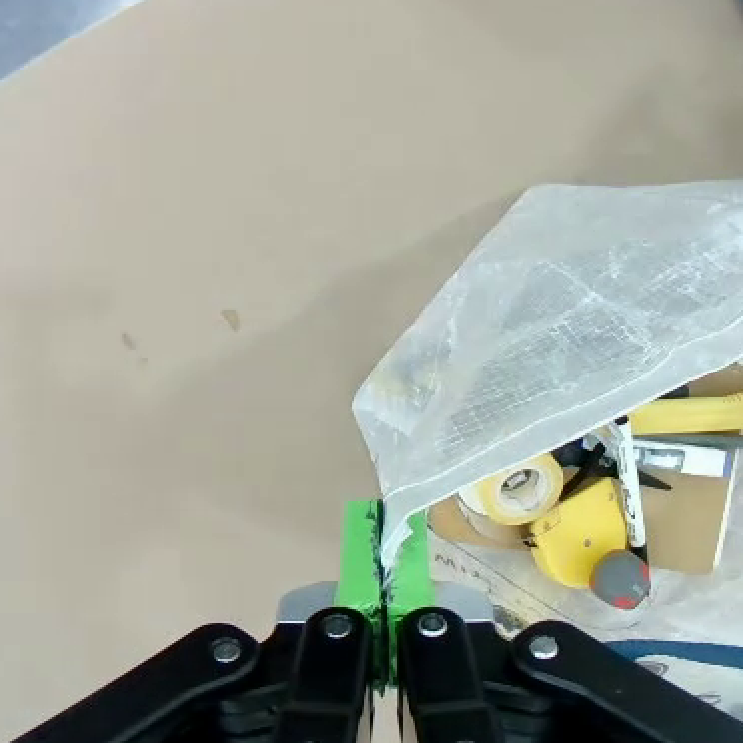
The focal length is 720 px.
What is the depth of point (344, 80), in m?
0.398
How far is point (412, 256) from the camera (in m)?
0.416
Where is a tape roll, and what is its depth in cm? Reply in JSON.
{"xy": [516, 496], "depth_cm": 35.9}
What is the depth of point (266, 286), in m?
0.399
